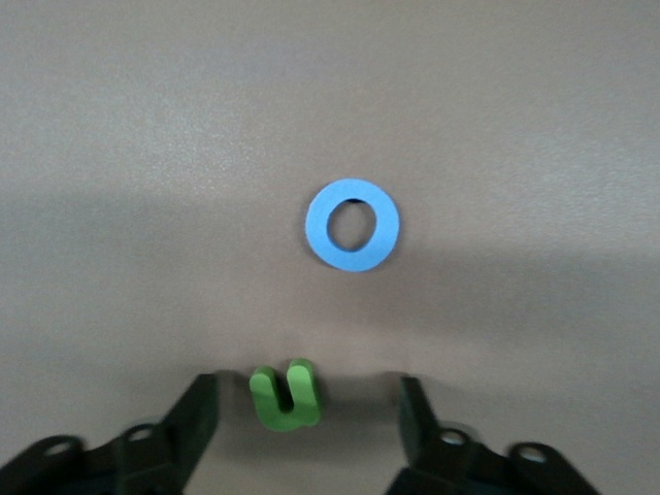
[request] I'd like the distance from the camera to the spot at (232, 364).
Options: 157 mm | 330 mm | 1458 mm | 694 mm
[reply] 157 mm
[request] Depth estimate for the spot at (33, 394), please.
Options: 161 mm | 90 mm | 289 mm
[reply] 161 mm
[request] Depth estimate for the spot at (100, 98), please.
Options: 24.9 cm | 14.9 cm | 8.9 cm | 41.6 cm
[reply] 14.9 cm
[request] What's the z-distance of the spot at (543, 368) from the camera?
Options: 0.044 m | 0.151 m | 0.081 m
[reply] 0.151 m
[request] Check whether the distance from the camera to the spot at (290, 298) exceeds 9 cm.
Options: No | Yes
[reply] Yes
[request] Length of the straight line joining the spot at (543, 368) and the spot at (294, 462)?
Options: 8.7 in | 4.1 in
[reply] 4.1 in
